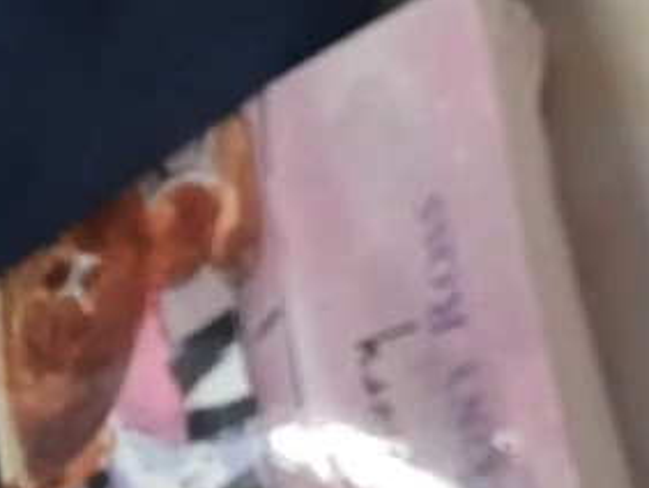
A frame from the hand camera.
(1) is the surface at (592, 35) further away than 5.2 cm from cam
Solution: yes
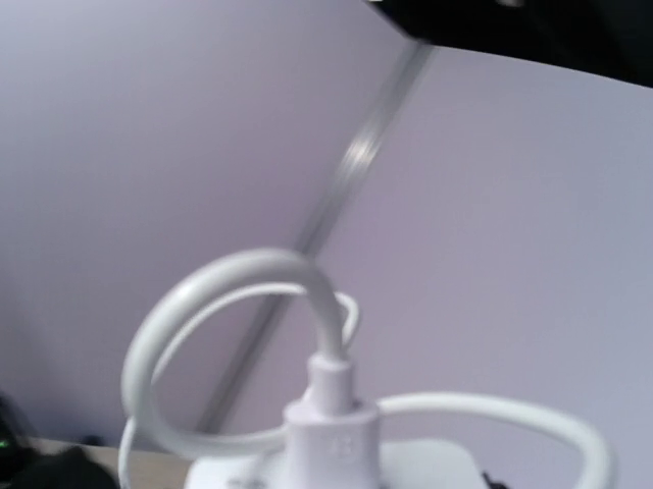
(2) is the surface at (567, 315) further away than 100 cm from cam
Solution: no
